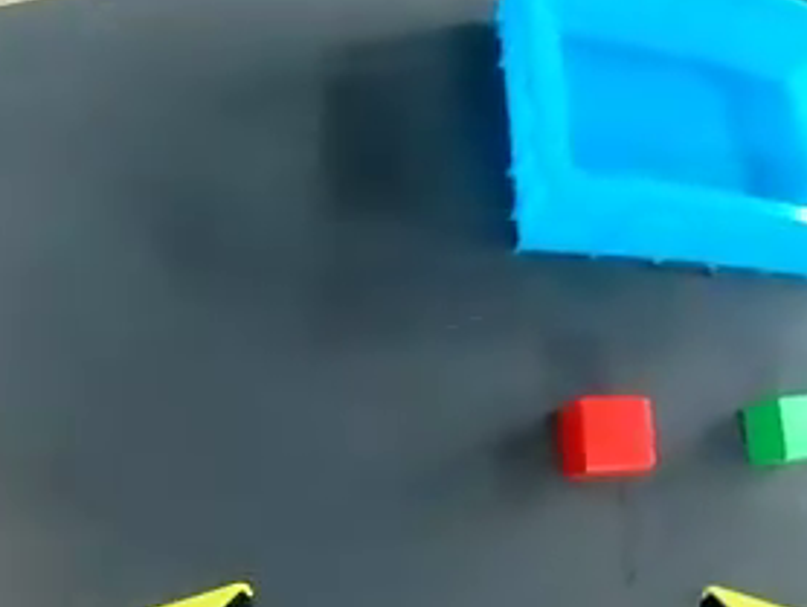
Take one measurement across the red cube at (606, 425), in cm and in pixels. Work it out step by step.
Actual size ≈ 3.2 cm
Opposite edges: (606, 396), (606, 477)
Apparent size = 477 − 396 = 81 px
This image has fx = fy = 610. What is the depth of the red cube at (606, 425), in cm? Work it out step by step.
Distance = focal length × actual size / apparent size = 610 × 3.2 / 81 = 24.1 cm
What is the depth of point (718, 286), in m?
0.30
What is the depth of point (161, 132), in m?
0.26
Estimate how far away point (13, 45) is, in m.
0.25
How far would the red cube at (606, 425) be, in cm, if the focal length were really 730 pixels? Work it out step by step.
Distance = focal length × actual size / apparent size = 730 × 3.2 / 81 = 28.8 cm
